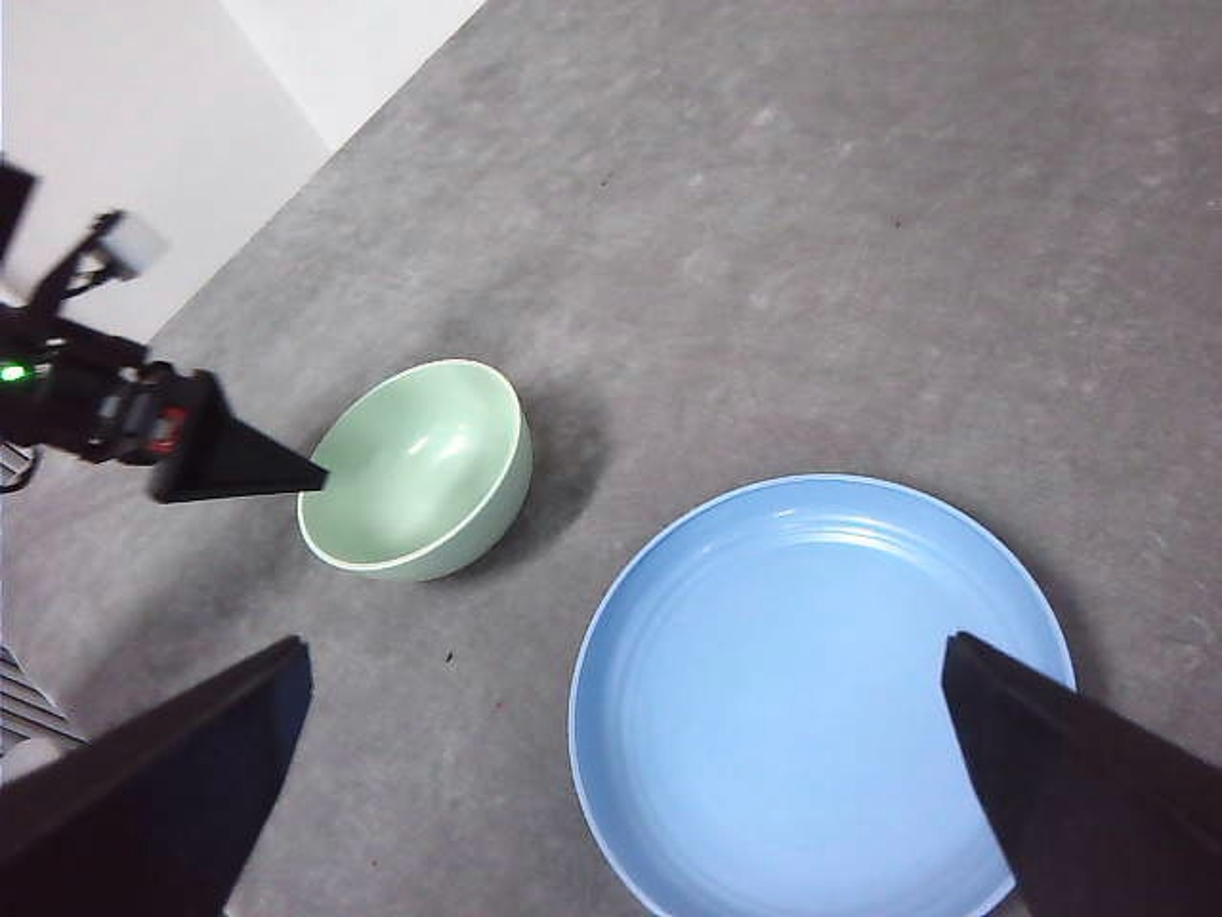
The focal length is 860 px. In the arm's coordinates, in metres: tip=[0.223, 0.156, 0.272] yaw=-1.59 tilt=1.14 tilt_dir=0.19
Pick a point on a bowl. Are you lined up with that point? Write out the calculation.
Bowl: at (426, 459)
Where the gripper would land, going straight down: below the image
Offset right in the image ≈ -0.230 m
Offset up in the image ≈ 0.292 m
Image right, in the arm's axes = (cos(yaw), sin(yaw)) = (cos(-1.59), sin(-1.59)) = (-0.019, -1.000)
Image up, in the arm's axes = (-sin(yaw), cos(yaw)) = (1.000, -0.019)
Move = offset right · image right + offset up · image up = -0.230 · (-0.019, -1.000) + 0.292 · (1.000, -0.019) = (0.296, 0.224) m
New position = tip + move = (0.223, 0.156) + (0.296, 0.224) = (0.519, 0.380) m
Distance to move = √(0.296² + 0.224²) = 0.371 m
Lined up (within 0.02 m)? 0.371 ≥ 0.02, so no
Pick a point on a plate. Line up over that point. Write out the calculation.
Plate: at (766, 755)
Where the gripper would land, going straight down: below the image
Offset right in the image ≈ -0.040 m
Offset up in the image ≈ 0.083 m
Image right, in the arm's axes = (cos(yaw), sin(yaw)) = (cos(-1.59), sin(-1.59)) = (-0.019, -1.000)
Image up, in the arm's axes = (-sin(yaw), cos(yaw)) = (1.000, -0.019)
Move = offset right · image right + offset up · image up = -0.040 · (-0.019, -1.000) + 0.083 · (1.000, -0.019) = (0.084, 0.038) m
New position = tip + move = (0.223, 0.156) + (0.084, 0.038) = (0.307, 0.194) m
Distance to move = √(0.084² + 0.038²) = 0.092 m
Lined up already (within 0.02 m)? 0.092 ≥ 0.02, so no
